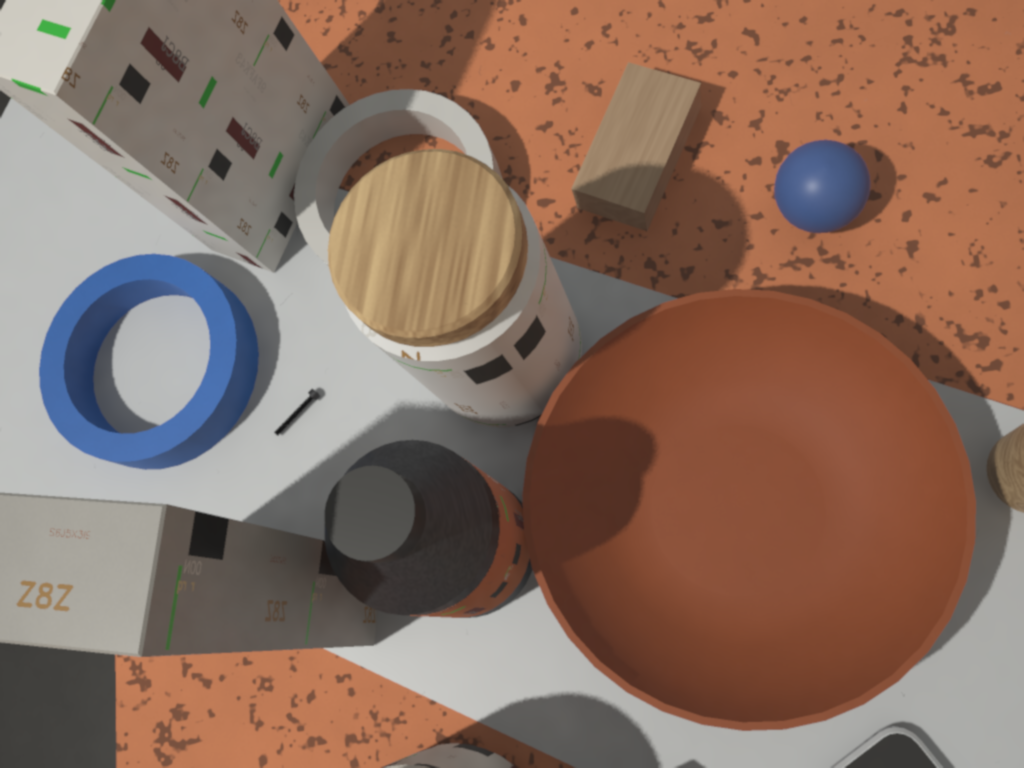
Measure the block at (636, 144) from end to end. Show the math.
Actual size ≈ 7.1 cm
Edges: (605, 217), (668, 74)
Apparent size = sqrt((668 - 605)^2 + (217 - 74)^2) = 156 px
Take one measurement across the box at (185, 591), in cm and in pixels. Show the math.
Actual size ≈ 4.0 cm
Edges: (181, 654), (192, 510)
Apparent size = sqrt((192 - 181)^2 + (654 - 510)^2) = 144 px
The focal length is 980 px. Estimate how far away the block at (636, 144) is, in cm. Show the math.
Distance = focal length * actual size / apparent size = 980 * 7.1 / 156 = 44.6 cm
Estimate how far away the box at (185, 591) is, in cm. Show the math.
Distance = focal length * actual size / apparent size = 980 * 4.0 / 144 = 27.2 cm
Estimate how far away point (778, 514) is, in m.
0.410
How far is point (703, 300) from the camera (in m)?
0.402
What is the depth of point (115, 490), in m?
0.477
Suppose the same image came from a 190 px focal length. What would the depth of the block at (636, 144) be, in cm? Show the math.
Distance = focal length * actual size / apparent size = 190 * 7.1 / 156 = 8.6 cm
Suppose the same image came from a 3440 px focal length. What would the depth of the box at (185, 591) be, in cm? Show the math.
Distance = focal length * actual size / apparent size = 3440 * 4.0 / 144 = 95.6 cm
